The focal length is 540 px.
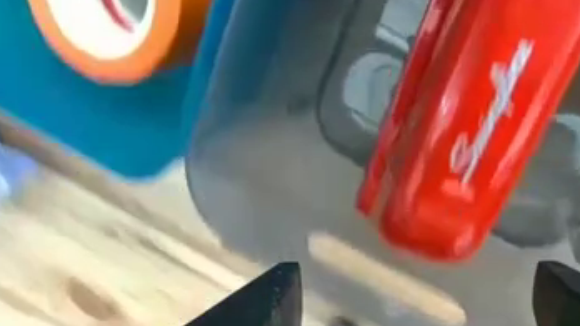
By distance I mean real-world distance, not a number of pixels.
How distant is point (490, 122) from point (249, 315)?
91 mm

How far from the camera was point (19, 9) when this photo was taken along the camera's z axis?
0.26 meters

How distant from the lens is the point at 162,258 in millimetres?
290

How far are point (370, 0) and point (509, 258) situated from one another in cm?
12.1

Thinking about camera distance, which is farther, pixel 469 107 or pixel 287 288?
pixel 469 107

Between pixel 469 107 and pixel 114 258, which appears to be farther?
pixel 114 258

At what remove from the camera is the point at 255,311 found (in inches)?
3.21

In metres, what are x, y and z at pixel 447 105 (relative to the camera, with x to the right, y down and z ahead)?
(0.042, -0.016, 0.141)

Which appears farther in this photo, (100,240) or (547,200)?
(100,240)

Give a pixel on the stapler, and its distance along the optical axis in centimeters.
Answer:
(509,74), 13.4 centimeters

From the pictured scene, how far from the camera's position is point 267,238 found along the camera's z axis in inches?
10.38

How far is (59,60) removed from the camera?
24.2cm

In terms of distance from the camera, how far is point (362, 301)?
25.4 cm

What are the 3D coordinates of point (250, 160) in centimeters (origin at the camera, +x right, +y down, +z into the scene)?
(-1.7, -0.1, 25.2)

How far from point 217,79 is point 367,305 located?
0.471 feet

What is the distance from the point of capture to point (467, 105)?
13.9 cm

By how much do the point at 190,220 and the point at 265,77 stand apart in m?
0.09

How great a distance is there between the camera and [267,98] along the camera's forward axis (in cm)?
23.4
